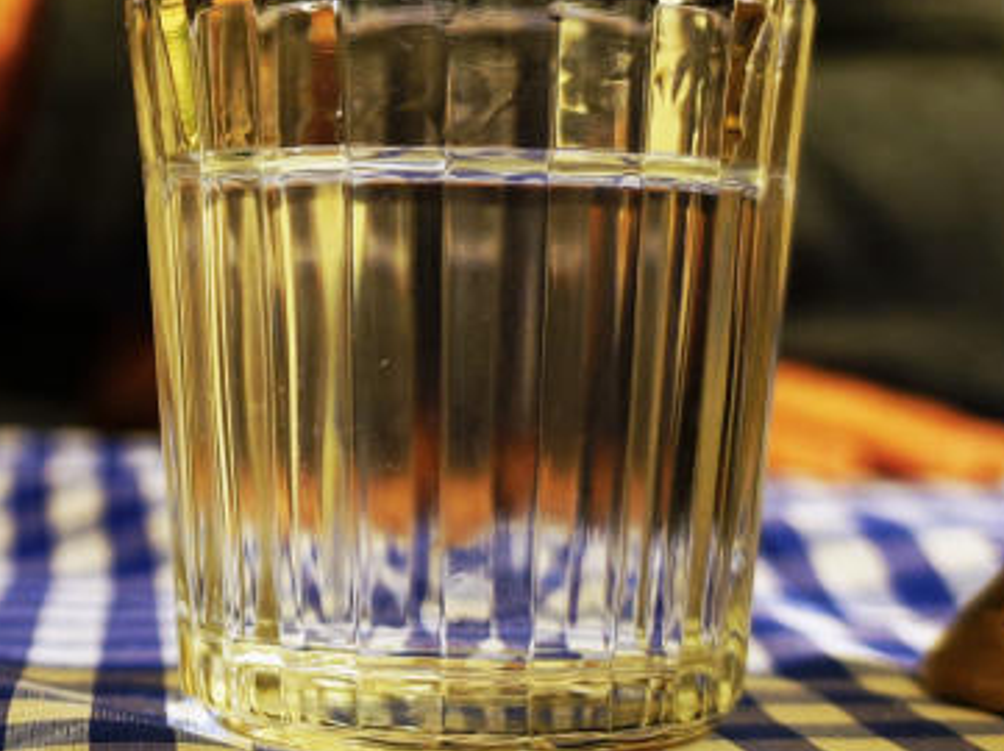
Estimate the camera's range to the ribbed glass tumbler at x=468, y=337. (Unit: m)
It's roughly 0.276 meters from the lens.
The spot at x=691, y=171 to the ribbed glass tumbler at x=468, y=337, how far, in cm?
About 3.0 centimeters, straight-line.
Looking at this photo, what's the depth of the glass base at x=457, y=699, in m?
The camera is 0.274 meters from the glass base at x=457, y=699.
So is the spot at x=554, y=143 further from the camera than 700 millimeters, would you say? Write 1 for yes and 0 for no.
0
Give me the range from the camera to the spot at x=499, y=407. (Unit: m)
0.277 meters, roughly.
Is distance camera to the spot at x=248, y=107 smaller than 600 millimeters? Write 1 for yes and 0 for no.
1
